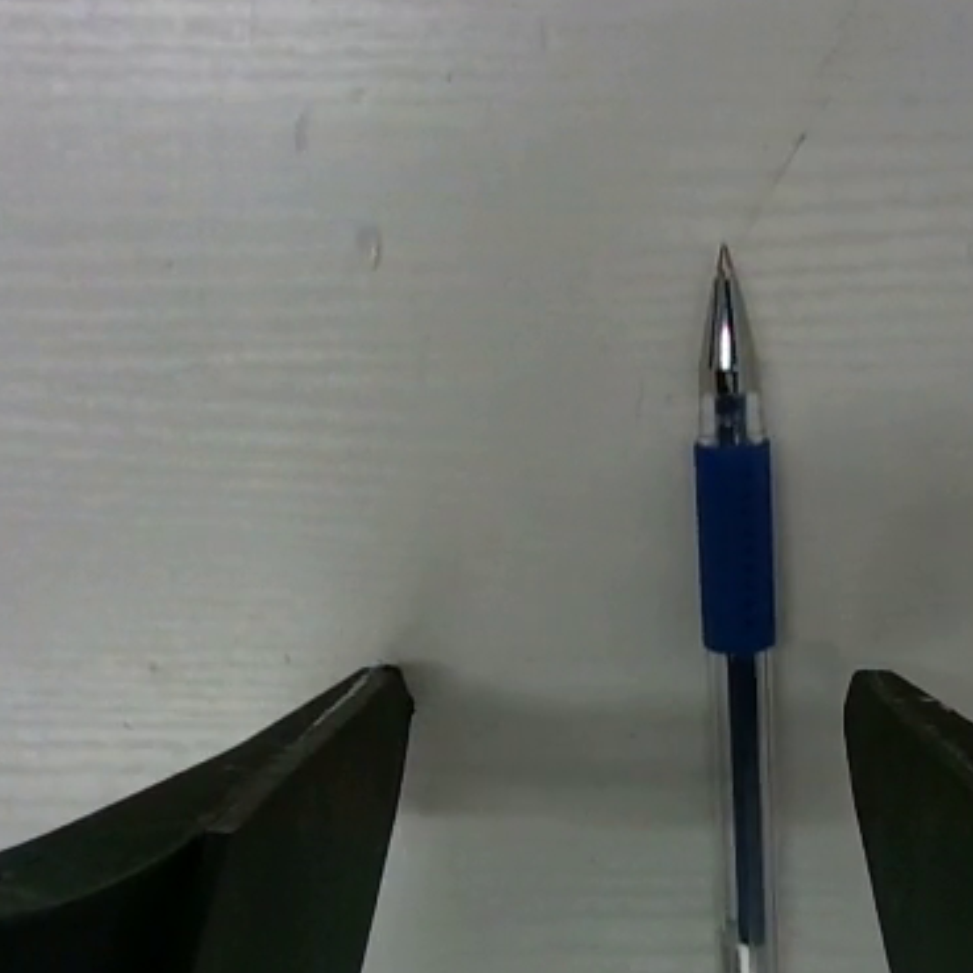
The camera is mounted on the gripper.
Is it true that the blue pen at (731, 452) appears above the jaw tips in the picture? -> yes
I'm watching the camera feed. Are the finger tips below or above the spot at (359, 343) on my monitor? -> below
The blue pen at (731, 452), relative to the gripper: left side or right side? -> right
